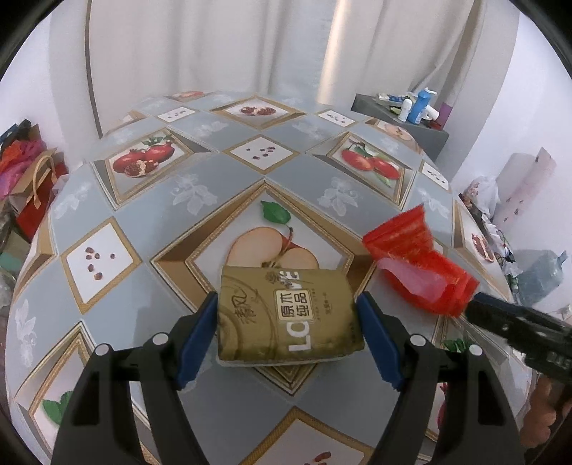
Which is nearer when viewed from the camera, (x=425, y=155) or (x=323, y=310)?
(x=323, y=310)

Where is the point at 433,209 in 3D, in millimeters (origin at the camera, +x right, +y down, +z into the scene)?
(188, -41, 233)

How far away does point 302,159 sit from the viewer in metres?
0.249

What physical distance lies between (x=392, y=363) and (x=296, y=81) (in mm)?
1066

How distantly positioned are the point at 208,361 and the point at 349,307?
0.280 ft

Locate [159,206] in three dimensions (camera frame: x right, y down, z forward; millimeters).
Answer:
(-113, -31, 173)

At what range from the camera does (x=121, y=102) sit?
0.668 m

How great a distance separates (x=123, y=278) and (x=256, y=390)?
4.69 inches

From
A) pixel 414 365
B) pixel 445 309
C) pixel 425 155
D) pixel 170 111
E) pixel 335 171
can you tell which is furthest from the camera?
pixel 425 155

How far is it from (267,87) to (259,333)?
1075 millimetres

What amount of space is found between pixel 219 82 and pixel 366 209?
967 millimetres

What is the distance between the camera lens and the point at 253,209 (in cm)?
18.7

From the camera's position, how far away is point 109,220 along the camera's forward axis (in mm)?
152

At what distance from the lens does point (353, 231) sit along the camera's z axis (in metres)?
0.188

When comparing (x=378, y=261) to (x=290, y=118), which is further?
(x=290, y=118)

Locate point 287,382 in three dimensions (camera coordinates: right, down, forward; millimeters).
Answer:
(1, 82, 110)

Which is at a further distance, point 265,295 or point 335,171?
point 335,171

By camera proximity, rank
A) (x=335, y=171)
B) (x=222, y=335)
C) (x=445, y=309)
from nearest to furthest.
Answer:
(x=222, y=335), (x=445, y=309), (x=335, y=171)

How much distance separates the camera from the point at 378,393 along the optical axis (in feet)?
0.353

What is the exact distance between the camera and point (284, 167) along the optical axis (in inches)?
9.19

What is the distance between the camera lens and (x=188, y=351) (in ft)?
0.219

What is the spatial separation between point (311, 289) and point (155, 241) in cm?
12.5

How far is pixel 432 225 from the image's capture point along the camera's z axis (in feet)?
0.696
